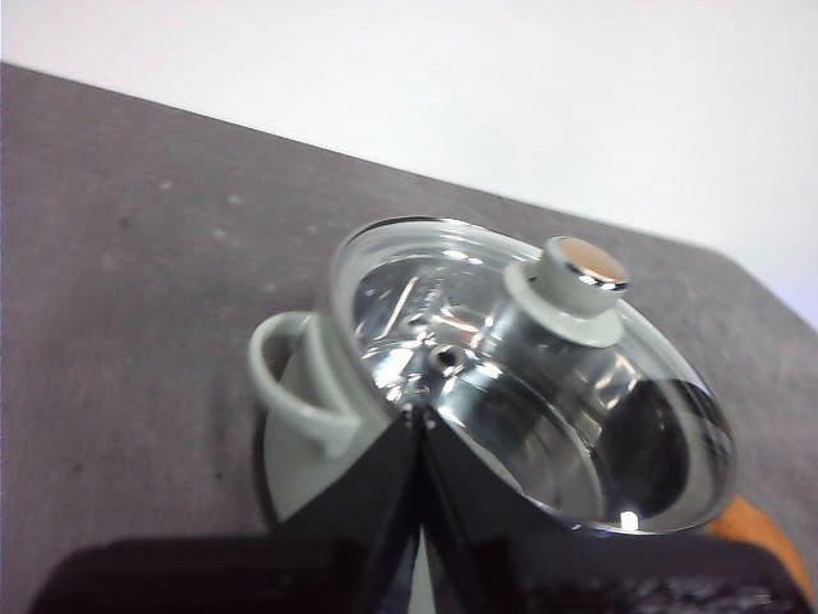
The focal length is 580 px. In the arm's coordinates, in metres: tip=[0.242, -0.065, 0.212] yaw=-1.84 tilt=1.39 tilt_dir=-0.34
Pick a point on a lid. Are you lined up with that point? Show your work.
Lid: at (538, 385)
Going straight down, the gripper lands: below the picture
Offset right in the picture ≈ 0.147 m
Offset up in the picture ≈ 0.233 m
Picture right, in the arm's axes = (cos(yaw), sin(yaw)) = (cos(-1.84), sin(-1.84)) = (-0.266, -0.964)
Picture up, in the arm's axes = (-sin(yaw), cos(yaw)) = (0.964, -0.266)
Move = offset right * picture right + offset up * picture up = 0.147 * (-0.266, -0.964) + 0.233 * (0.964, -0.266) = (0.186, -0.204) m
Goal = tip + move = (0.242, -0.065) + (0.186, -0.204) = (0.428, -0.269) m
Length of the move = sqrt(0.186^2 + (-0.204)^2) = 0.276 m
Lined up (within 0.02 m)? 0.276 >= 0.02, so no
